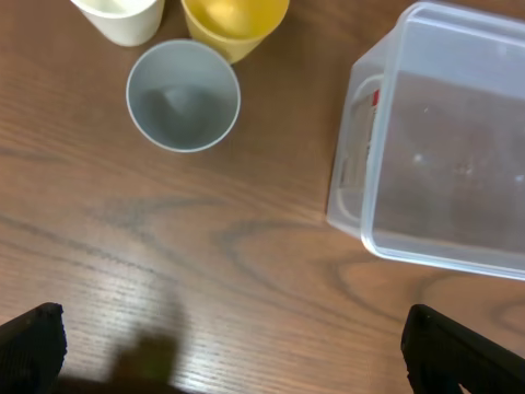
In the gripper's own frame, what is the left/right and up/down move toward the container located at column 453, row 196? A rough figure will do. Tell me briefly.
Move the gripper 0.23 metres right and 0.09 metres down.
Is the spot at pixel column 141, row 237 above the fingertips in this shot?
Yes.
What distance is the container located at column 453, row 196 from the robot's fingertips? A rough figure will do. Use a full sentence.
Distance from the claw tips to the container located at column 453, row 196 is estimated at 0.36 metres.
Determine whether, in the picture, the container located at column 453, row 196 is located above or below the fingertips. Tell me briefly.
In the picture, the container located at column 453, row 196 is above the fingertips.
